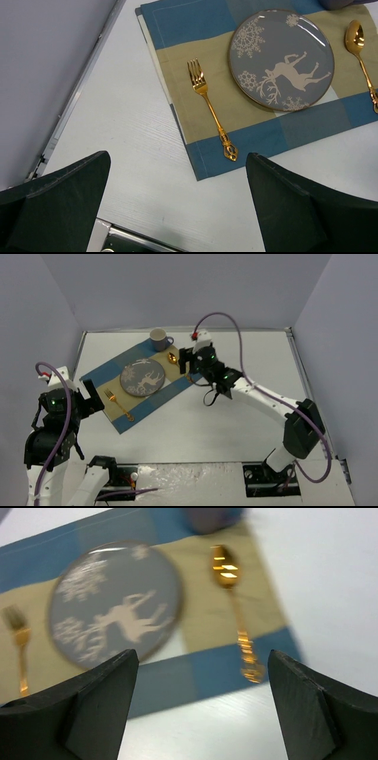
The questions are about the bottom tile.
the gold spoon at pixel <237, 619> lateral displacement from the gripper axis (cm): right: 5.0
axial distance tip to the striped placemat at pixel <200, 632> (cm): 14.9
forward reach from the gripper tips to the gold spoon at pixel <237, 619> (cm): 16.4
